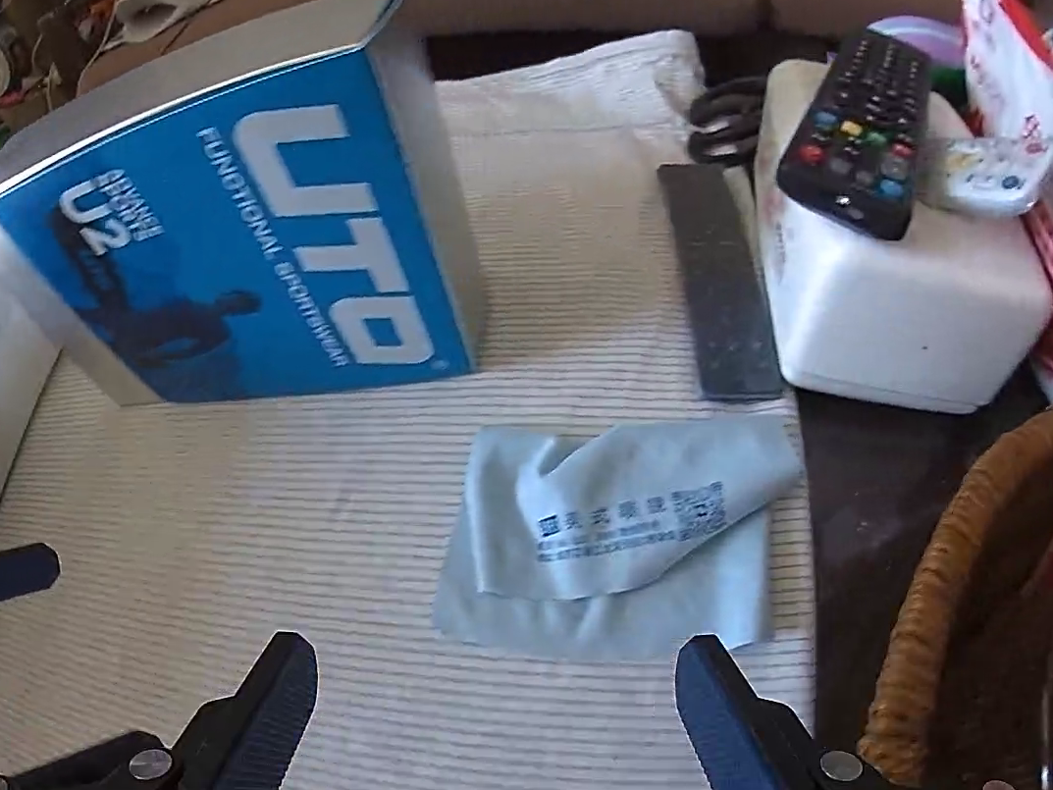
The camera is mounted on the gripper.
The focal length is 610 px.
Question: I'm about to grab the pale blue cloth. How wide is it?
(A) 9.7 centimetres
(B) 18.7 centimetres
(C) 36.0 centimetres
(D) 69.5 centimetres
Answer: A

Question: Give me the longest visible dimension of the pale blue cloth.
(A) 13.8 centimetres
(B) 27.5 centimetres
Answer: A

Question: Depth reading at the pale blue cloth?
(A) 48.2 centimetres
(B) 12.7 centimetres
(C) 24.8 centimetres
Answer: C

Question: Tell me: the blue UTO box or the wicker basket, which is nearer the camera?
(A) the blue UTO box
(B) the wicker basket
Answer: B

